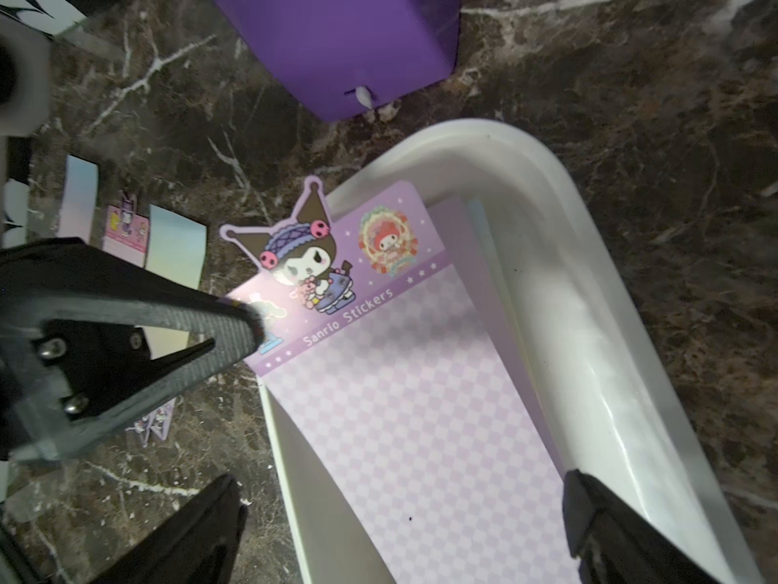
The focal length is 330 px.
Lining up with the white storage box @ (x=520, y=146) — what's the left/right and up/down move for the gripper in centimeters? The lateral and vertical move bringing the gripper in line with the white storage box @ (x=520, y=146) is 4.1 centimetres right and 8.1 centimetres up.
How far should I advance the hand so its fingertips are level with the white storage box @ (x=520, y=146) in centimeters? Depth-wise, along the approach, the white storage box @ (x=520, y=146) lies in front of the fingers by 6.4 centimetres.
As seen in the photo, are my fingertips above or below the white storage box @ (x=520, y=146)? In the photo, the fingertips are below the white storage box @ (x=520, y=146).
